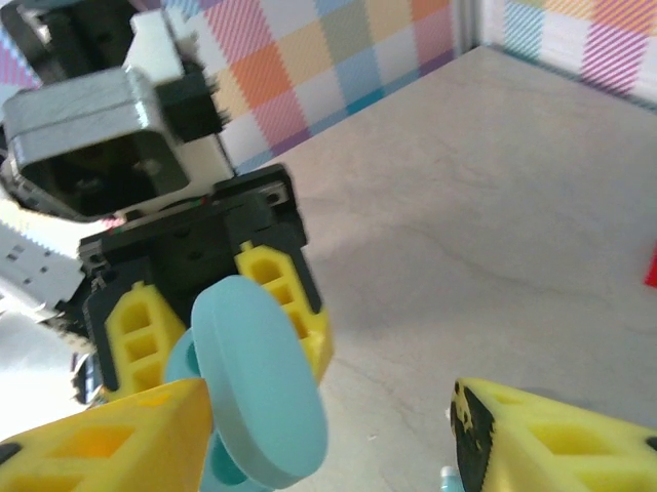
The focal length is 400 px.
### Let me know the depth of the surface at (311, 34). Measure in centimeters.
The depth is 69.8 centimeters.

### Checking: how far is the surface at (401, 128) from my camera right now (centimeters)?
Maybe 68.9 centimeters.

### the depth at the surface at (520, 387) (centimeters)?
Close to 37.9 centimeters.

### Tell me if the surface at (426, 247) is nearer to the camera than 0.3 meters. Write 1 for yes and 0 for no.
0

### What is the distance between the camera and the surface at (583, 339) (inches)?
Around 15.3 inches.

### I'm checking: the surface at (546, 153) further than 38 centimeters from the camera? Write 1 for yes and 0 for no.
1

